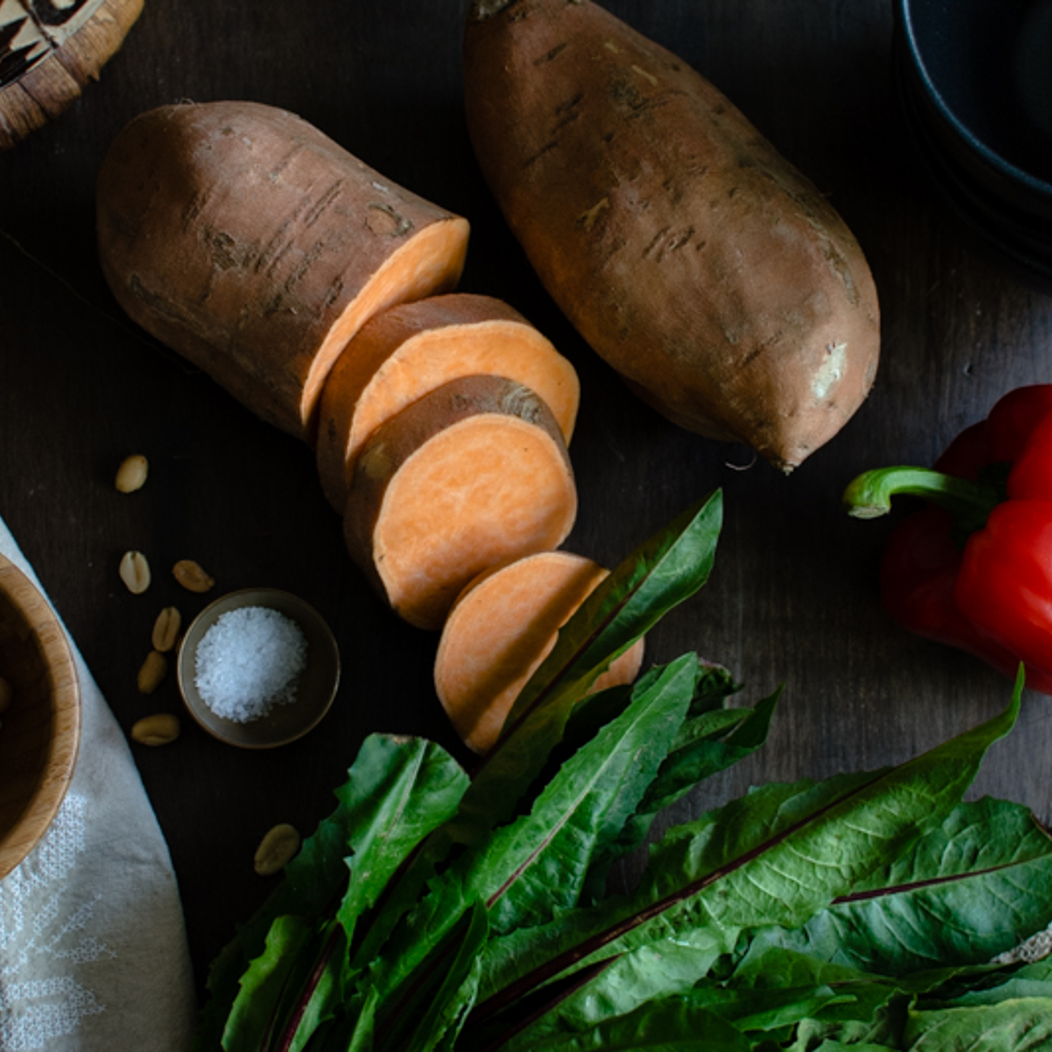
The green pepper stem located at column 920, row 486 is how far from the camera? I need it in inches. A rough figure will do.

20 inches

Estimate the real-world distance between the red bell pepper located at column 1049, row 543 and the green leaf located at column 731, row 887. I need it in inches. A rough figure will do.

6 inches

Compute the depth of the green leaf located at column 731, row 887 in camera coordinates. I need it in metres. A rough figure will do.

0.45 metres

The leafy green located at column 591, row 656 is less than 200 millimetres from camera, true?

No

